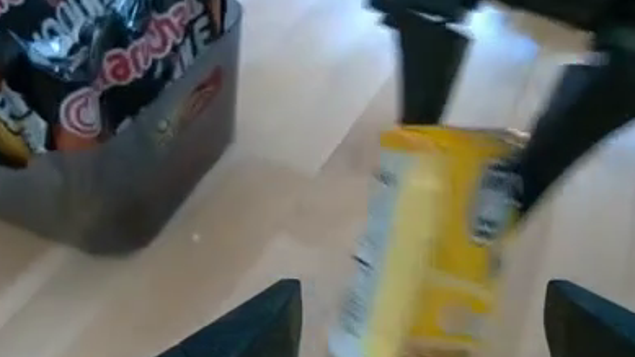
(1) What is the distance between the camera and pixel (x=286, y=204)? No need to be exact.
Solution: 12 in
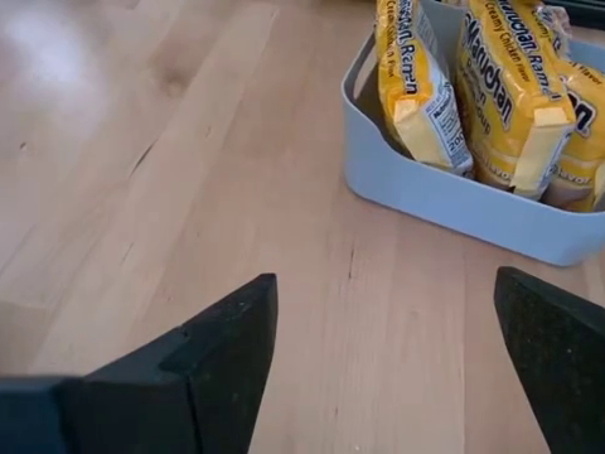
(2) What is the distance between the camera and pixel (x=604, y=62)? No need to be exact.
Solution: 10 in
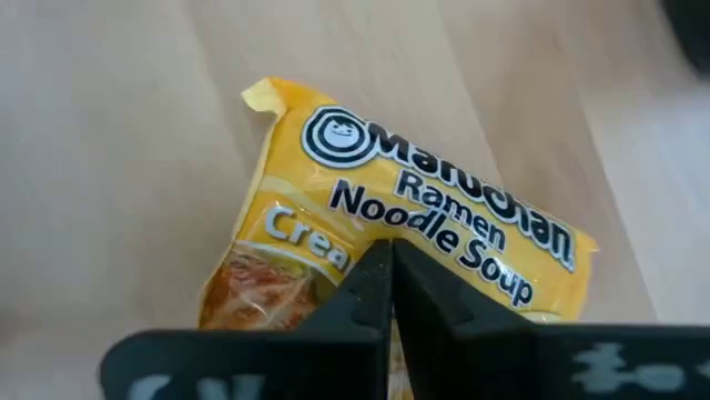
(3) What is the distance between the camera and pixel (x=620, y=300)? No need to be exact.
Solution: 6 in
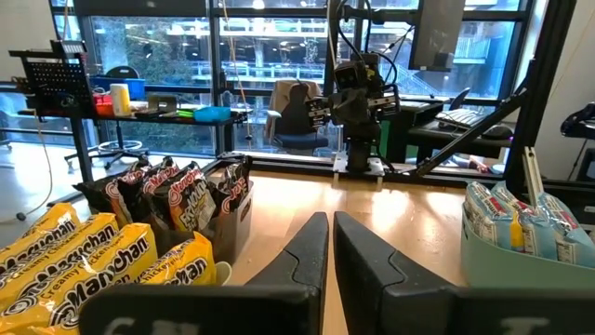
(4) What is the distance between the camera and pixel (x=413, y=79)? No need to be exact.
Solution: 123 in
